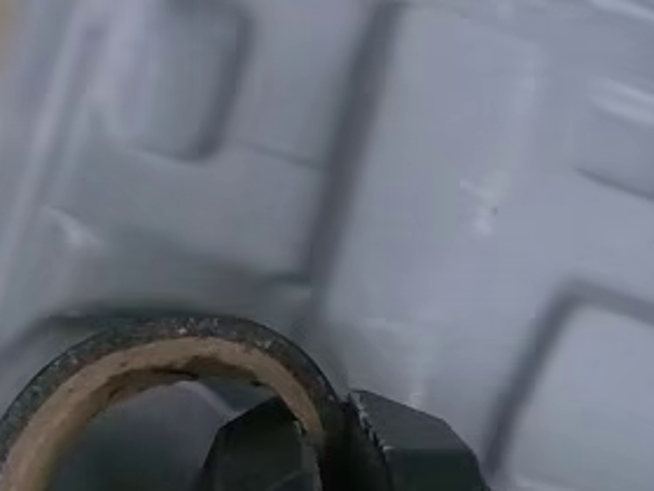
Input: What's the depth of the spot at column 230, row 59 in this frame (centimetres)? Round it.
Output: 12 centimetres.
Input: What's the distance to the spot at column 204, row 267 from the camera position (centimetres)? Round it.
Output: 11 centimetres.
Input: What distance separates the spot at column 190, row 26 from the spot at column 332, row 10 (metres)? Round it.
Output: 0.02 metres.
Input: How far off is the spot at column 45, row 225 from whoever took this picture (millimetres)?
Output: 107 millimetres.
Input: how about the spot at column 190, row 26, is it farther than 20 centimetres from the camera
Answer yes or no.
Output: No.
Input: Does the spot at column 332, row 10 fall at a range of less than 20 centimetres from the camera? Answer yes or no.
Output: Yes.
